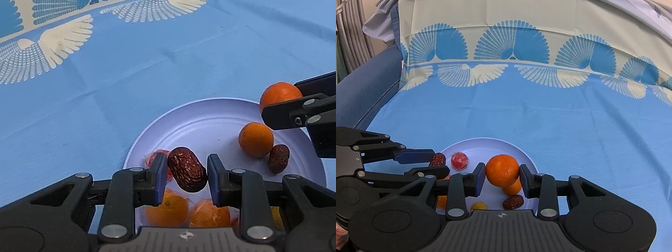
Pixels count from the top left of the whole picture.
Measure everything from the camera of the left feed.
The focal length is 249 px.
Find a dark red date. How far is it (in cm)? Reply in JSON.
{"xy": [186, 173], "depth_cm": 14.8}
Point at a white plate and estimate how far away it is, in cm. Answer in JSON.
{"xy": [212, 116], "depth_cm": 29.4}
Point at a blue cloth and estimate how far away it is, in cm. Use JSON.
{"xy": [163, 62], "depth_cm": 39.4}
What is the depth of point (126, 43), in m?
0.437
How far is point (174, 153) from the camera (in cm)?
16.0
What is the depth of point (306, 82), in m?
0.182
